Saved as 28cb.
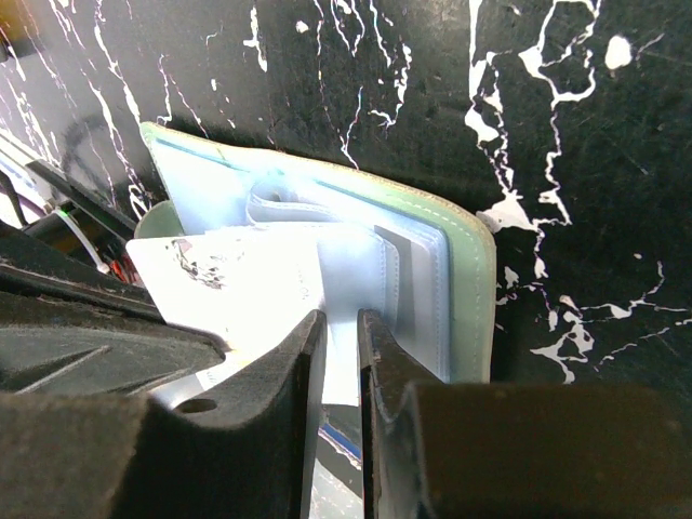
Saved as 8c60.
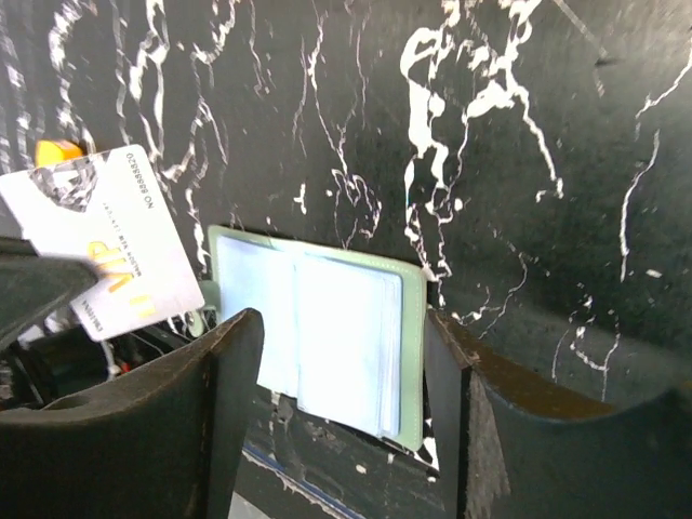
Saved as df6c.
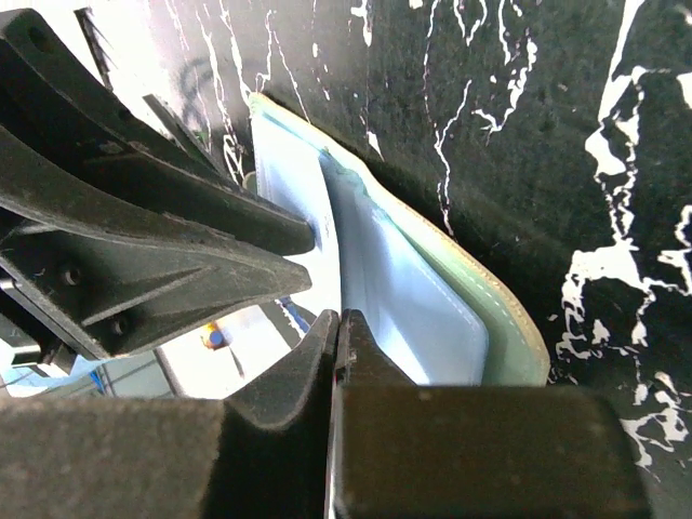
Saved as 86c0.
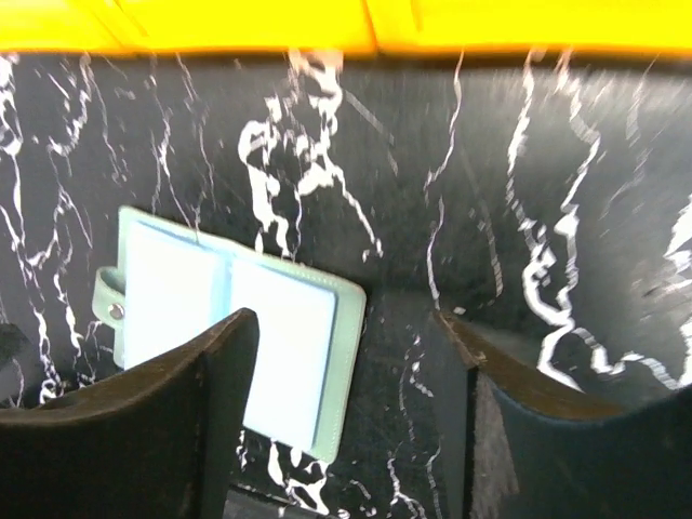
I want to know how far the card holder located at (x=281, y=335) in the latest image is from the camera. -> 25.1 cm
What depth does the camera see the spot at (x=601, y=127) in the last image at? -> 16.8 cm
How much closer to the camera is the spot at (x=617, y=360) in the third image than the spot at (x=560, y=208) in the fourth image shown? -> 8.8 cm
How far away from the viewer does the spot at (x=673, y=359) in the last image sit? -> 17.4 cm
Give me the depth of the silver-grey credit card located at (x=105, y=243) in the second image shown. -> 20.3 cm
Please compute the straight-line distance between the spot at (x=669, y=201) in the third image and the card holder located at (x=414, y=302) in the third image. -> 7.6 cm
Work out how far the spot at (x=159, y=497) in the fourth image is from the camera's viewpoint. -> 7.6 cm
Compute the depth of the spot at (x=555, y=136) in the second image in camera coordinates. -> 17.4 cm
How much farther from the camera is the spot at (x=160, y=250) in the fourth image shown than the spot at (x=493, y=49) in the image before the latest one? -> 18.6 cm
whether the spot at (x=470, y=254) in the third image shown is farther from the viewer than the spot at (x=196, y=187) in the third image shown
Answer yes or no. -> no
